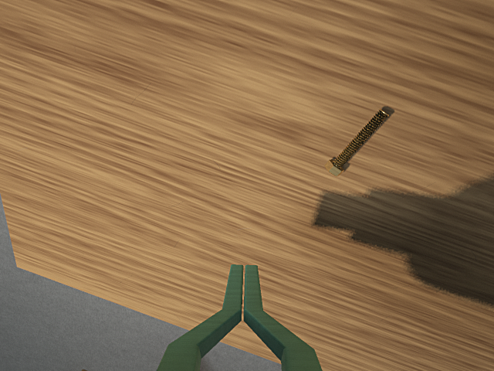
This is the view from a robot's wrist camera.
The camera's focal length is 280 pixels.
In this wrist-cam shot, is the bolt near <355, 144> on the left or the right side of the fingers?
Right, no doubt.
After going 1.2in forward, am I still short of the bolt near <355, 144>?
Yes
